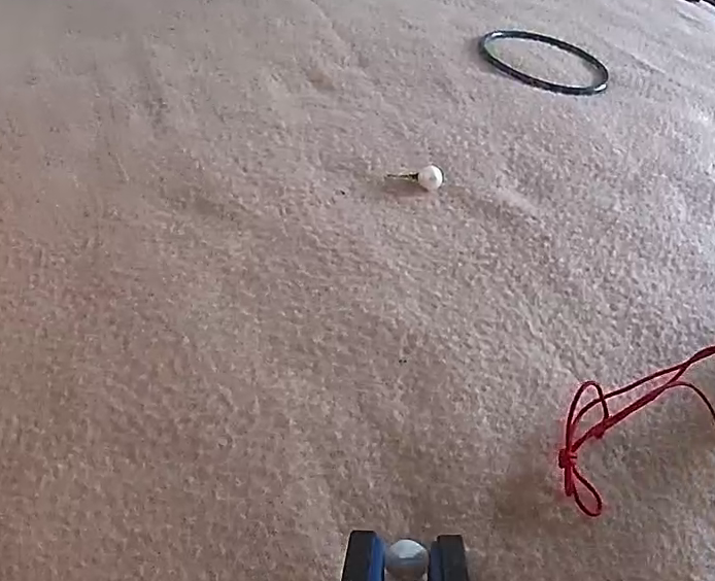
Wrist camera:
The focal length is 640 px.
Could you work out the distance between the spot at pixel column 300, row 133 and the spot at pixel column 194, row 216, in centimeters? 6.1
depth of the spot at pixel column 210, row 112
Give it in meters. 0.247
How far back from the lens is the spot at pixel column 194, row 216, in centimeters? 20.0
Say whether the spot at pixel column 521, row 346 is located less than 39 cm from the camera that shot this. yep
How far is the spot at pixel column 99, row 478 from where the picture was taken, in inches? 5.3
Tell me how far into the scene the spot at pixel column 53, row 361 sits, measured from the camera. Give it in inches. 6.2
